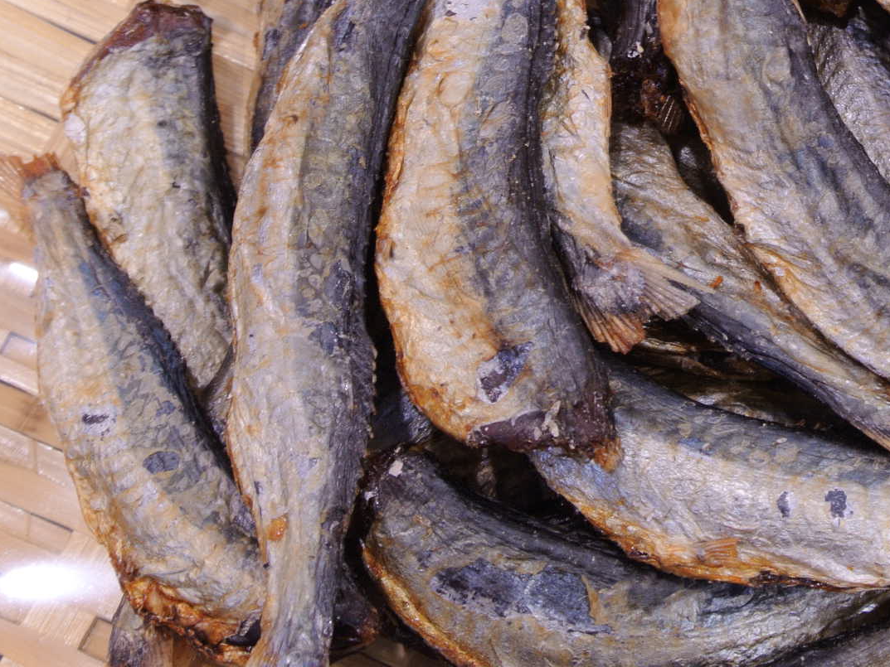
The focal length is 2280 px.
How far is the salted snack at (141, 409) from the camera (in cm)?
33.9
